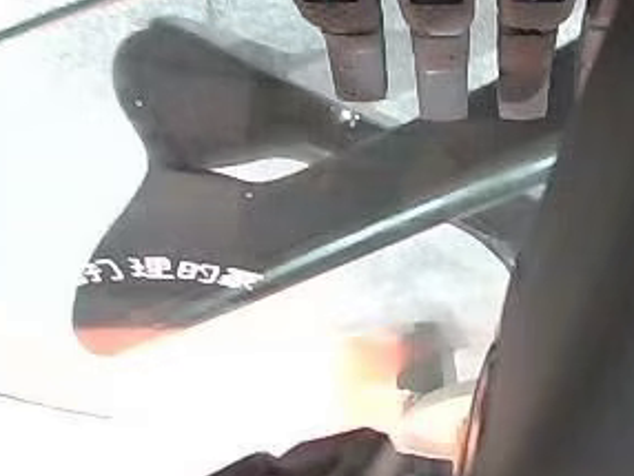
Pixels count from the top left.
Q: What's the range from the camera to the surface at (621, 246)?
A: Around 2.7 inches
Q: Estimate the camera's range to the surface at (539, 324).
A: Around 3.4 inches
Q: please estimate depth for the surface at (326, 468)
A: Around 7.8 inches
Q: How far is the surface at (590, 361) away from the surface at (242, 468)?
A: Around 5.1 inches
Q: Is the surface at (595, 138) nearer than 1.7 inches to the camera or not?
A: No
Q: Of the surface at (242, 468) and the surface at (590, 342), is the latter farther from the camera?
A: No
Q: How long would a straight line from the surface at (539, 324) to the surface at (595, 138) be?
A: Around 1.1 inches
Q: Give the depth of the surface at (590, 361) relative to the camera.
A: Around 3.1 inches
